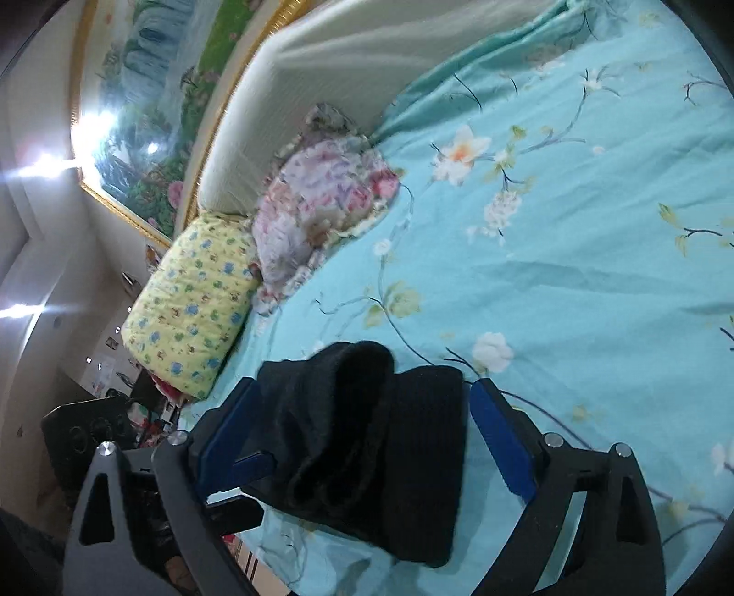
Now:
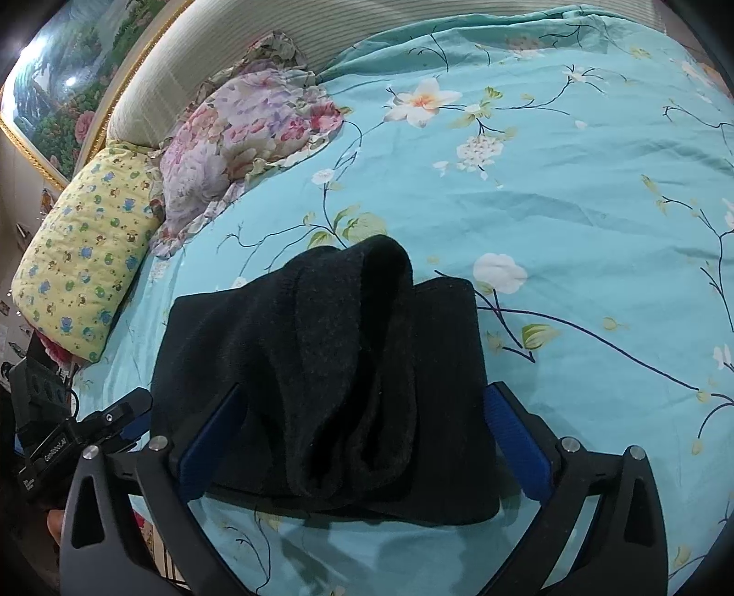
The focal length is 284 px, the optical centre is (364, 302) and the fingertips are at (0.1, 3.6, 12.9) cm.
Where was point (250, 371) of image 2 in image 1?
[286, 428]
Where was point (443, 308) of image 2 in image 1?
[411, 394]
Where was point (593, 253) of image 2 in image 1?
[583, 328]
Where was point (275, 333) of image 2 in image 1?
[296, 408]
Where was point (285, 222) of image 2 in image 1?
[352, 293]
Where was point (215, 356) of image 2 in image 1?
[273, 417]
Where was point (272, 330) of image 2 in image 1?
[294, 405]
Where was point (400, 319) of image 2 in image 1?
[384, 401]
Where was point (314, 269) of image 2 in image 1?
[318, 368]
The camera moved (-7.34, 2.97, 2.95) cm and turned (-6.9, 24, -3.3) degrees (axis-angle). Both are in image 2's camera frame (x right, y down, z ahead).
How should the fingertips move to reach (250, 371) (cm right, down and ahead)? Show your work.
Same point in image 1: (286, 428)
Lens distortion: large, but it mostly cancels out here
Corrected for the turn = (286, 428) rotated by (6.9, -24, 3.3) degrees = (131, 404)
Shift in x = 131 − 250 = -119 px
Pixels from centre = 131 − 364 = -233 px
Depth = (focal length × move right − pixels from centre × move ahead) / shift = (284 × (-7.34) − (-233) × 2.95) / (-119) = (-2084.56 − (-687.35)) / (-119) = -1397.21 / (-119) = 11.7 cm
Right of the camera ≈ -5.1 cm
Down from the camera ≈ 3.1 cm
Offset = (right, down, depth) − fingertips = (-5.1, 3.1, 11.7) − (0.1, 3.6, 12.9) = (-5.2, -0.5, -1.2) cm
If I closed now, would that point be between the fingertips? no
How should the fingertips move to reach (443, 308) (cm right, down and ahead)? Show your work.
Same point in image 1: (411, 394)
Lens distortion: small
Corrected for the turn = (411, 394) rotated by (6.9, -24, 3.3) degrees = (286, 358)
Shift in x = 286 − 443 = -157 px
Pixels from centre = 286 − 364 = -78 px
Depth = (focal length × move right − pixels from centre × move ahead) / shift = (284 × (-7.34) − (-78) × 2.95) / (-157) = (-2084.56 − (-230.1)) / (-157) = -1854.46 / (-157) = 11.8 cm
Right of the camera = (x − centre x) × depth / focal length = (443 − 364) × 11.8 / 284 = 3.3 cm
Down from the camera = (y − centre y) × depth / focal length = (308 − 302) × 11.8 / 284 = 0.2 cm
Offset = (right, down, depth) − fingertips = (3.3, 0.2, 11.8) − (0.1, 3.6, 12.9) = (3.2, -3.4, -1.1) cm
If I closed now, would that point be between the fingertips? no
